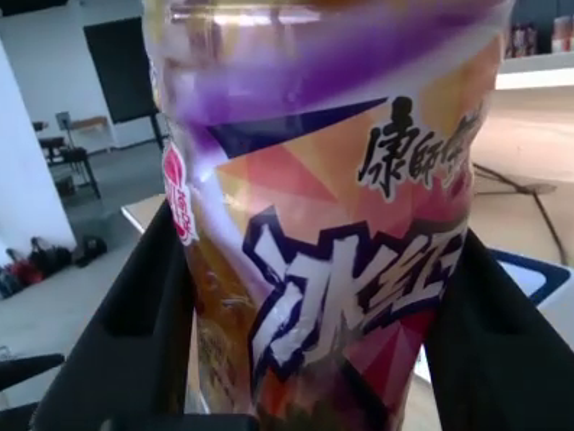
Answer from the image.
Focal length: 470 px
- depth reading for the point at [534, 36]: 2088mm
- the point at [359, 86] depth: 66mm
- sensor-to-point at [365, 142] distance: 70mm
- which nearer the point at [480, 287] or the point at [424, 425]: the point at [480, 287]
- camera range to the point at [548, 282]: 365mm
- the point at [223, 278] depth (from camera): 85mm
